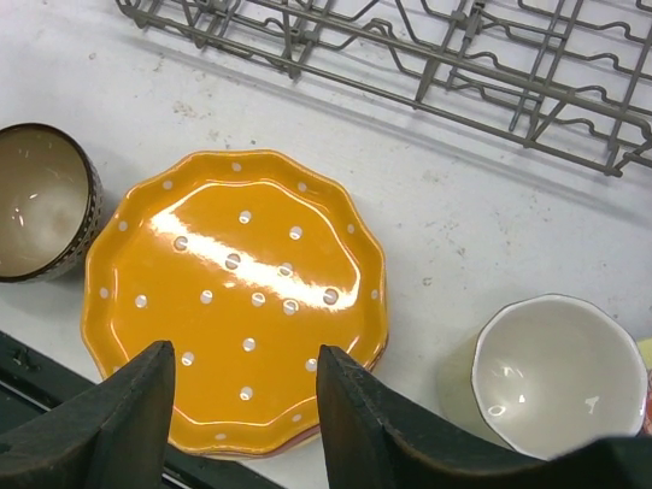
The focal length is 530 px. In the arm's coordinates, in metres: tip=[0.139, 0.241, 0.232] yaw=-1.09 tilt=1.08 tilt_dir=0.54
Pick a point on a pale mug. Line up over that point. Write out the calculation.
Pale mug: at (544, 379)
Where the gripper would land: (282, 377)
Offset right in the picture ≈ 0.155 m
Offset up in the picture ≈ -0.003 m
Picture right, in the arm's axes = (cos(yaw), sin(yaw)) = (cos(-1.09), sin(-1.09)) = (0.462, -0.887)
Picture up, in the arm's axes = (-sin(yaw), cos(yaw)) = (0.887, 0.462)
Move = offset right × picture right + offset up × picture up = 0.155 × (0.462, -0.887) + (-0.003) × (0.887, 0.462) = (0.069, -0.139) m
Goal = tip + move = (0.139, 0.241) + (0.069, -0.139) = (0.208, 0.102) m
Length of the move = √(0.069² + (-0.139)²) = 0.155 m
Lined up before the move (within 0.02 m)? 0.155 ≥ 0.02, so no
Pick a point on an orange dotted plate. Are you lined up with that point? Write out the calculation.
Orange dotted plate: at (238, 264)
Where the gripper would land: (282, 377)
Offset right in the picture ≈ -0.029 m
Offset up in the picture ≈ 0.074 m
Picture right, in the arm's axes = (cos(yaw), sin(yaw)) = (cos(-1.09), sin(-1.09)) = (0.462, -0.887)
Picture up, in the arm's axes = (-sin(yaw), cos(yaw)) = (0.887, 0.462)
Move = offset right × picture right + offset up × picture up = -0.029 × (0.462, -0.887) + 0.074 × (0.887, 0.462) = (0.052, 0.060) m
Goal = tip + move = (0.139, 0.241) + (0.052, 0.060) = (0.191, 0.301) m
Length of the move = √(0.052² + 0.060²) = 0.079 m
Lined up (within 0.02 m)? 0.079 ≥ 0.02, so no
